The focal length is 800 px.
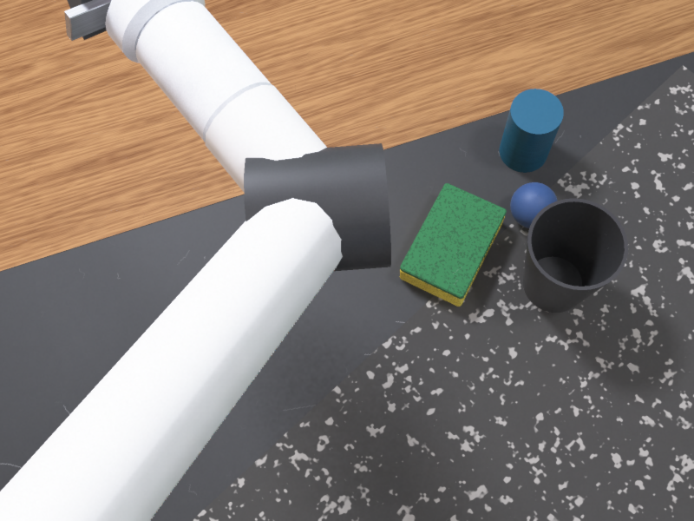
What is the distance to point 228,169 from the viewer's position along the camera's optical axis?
1.431 ft

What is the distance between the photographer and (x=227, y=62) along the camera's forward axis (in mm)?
433

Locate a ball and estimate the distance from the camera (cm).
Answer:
(530, 201), 71.7 cm

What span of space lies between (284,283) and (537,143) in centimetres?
42.0

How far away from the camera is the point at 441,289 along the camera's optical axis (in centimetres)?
70.7

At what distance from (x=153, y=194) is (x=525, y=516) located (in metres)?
1.141

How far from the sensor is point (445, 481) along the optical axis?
67.1 centimetres

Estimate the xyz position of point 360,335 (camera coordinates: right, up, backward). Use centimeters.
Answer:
(1.2, -6.8, -72.1)

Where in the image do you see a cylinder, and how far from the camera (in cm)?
[530, 129], 70.8 cm

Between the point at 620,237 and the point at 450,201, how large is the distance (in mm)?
158

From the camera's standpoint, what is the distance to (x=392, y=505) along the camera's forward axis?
666 mm

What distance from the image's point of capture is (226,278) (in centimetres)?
36.0

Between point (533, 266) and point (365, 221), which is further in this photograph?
point (533, 266)

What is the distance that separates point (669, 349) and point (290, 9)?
1295 millimetres

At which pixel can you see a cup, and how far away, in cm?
(572,253), 72.2 cm

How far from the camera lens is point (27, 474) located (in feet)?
0.955

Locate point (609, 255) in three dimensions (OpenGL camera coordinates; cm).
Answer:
(21.9, 0.4, -66.7)

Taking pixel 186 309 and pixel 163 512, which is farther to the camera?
pixel 163 512

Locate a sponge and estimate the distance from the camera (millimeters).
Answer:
(452,244), 718 millimeters

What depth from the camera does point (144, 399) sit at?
313mm

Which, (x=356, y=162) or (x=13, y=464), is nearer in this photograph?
(x=356, y=162)
